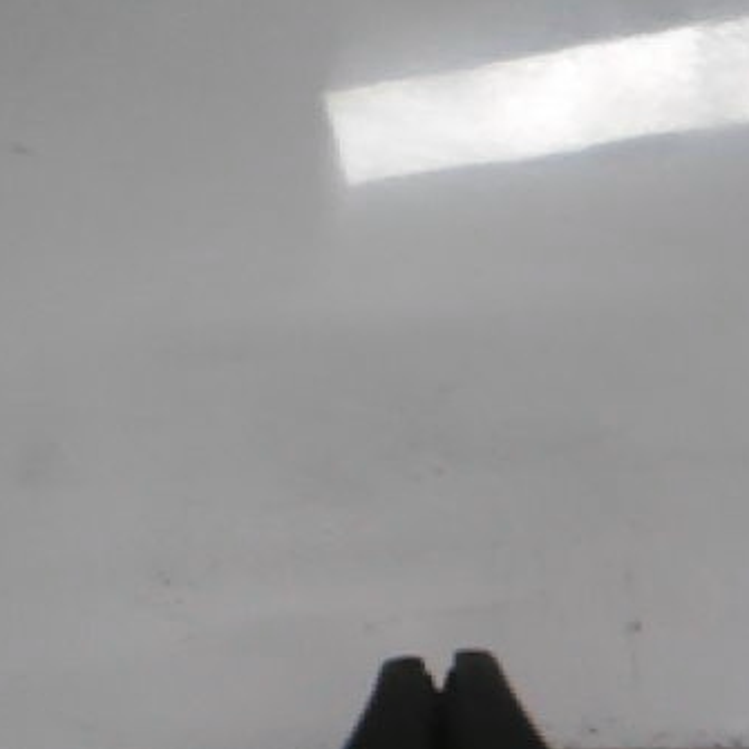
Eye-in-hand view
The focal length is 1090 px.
(1) The board at (168,582), left or right of the fingertips, and how much?
A. 46 mm left
B. 46 mm right
Solution: A
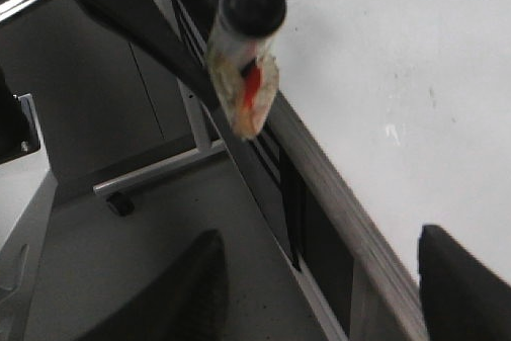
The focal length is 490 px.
(2) The whiteboard at (483,48), left or right of the fingertips, and how much?
A. 83 mm left
B. 83 mm right
Solution: B
